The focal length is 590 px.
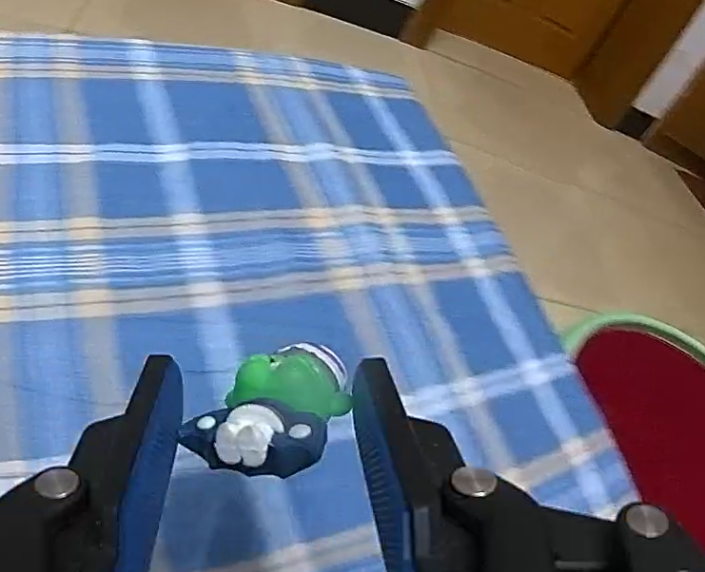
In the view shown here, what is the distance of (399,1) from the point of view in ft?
5.473

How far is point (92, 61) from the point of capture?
0.955 feet

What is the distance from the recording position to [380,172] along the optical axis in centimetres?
33.5

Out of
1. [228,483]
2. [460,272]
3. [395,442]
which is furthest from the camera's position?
[460,272]

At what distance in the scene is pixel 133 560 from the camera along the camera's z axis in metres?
0.070

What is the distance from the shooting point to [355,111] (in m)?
0.365

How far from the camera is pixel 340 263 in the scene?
0.277 meters

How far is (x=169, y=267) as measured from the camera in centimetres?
23.5

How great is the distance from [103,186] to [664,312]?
159.3 cm

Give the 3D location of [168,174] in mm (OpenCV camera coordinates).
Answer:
(-87, -53, 266)

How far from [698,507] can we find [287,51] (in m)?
1.398

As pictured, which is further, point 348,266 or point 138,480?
point 348,266

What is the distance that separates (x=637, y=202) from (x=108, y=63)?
1.907 m

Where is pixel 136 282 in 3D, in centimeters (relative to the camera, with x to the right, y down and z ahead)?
(-8.6, 0.0, 22.4)

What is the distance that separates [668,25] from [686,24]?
0.244 ft

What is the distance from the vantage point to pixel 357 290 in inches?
10.68

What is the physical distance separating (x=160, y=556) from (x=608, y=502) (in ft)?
0.679

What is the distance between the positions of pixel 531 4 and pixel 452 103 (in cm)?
70.1

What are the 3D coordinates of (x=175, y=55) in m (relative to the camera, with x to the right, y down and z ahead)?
(-0.106, -0.140, 0.325)

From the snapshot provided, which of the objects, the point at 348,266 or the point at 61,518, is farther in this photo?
the point at 348,266

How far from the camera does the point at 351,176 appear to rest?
0.320m

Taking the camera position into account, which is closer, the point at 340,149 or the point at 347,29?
the point at 340,149

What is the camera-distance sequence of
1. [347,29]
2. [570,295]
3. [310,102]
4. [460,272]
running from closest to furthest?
[460,272]
[310,102]
[570,295]
[347,29]
